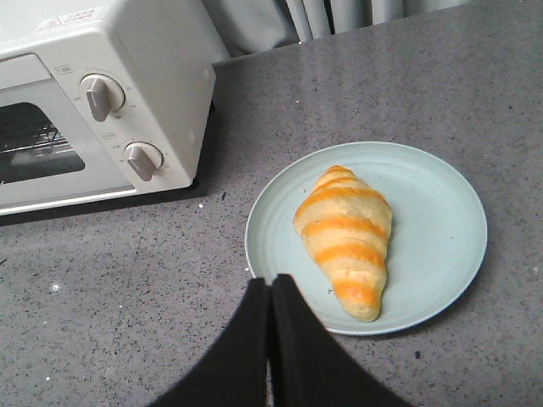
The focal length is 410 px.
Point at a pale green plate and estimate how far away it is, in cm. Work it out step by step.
Location: (438, 242)
Edge pixels: (283, 170), (457, 297)
Apparent size = sqrt((457 - 283)^2 + (297 - 170)^2) = 215 px
Real size: about 19.7 cm
Distance = focal length * real size / apparent size = 410 * 19.7 / 215 = 37.6 cm
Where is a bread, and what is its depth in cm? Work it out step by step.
Location: (342, 222)
Edge pixels: (318, 265), (391, 218)
Apparent size = sqrt((391 - 318)^2 + (265 - 218)^2) = 87 px
Real size: about 7.4 cm
Distance = focal length * real size / apparent size = 410 * 7.4 / 87 = 34.9 cm
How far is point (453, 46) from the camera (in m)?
0.533
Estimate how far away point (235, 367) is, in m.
0.071
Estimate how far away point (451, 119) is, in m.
0.447
